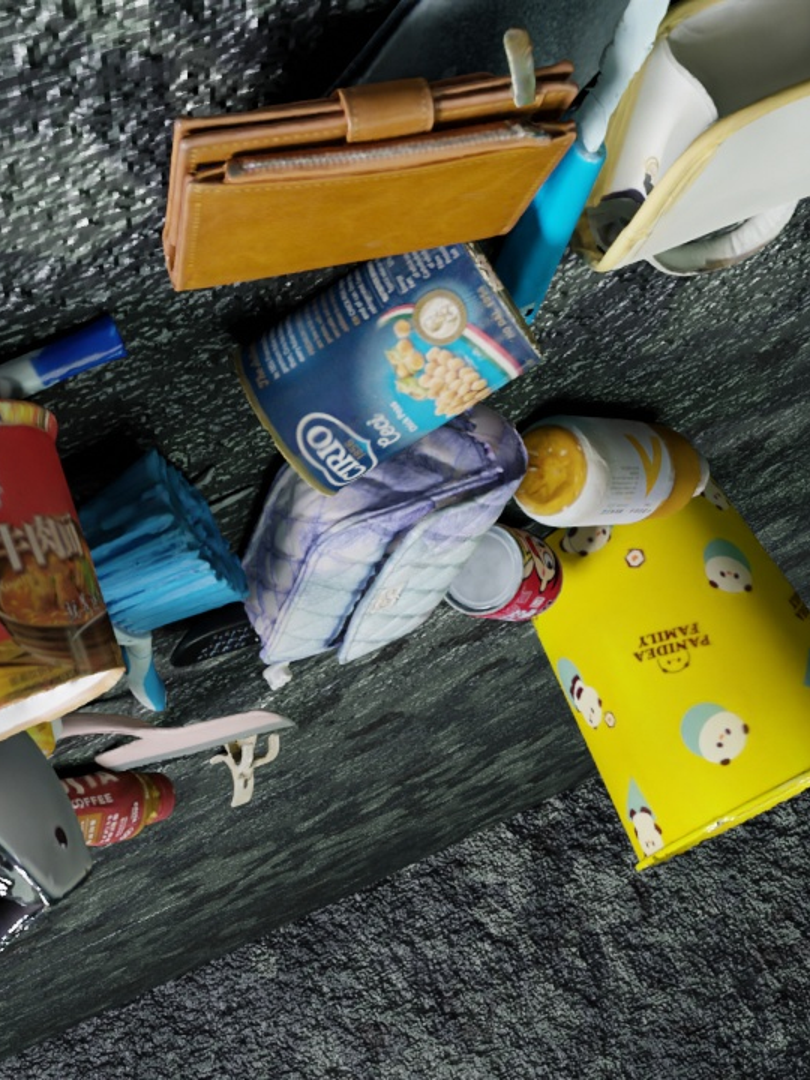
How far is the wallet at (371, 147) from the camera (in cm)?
46.2
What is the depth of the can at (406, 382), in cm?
57.9
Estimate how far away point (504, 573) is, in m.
0.947
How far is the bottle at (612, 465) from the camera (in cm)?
89.1
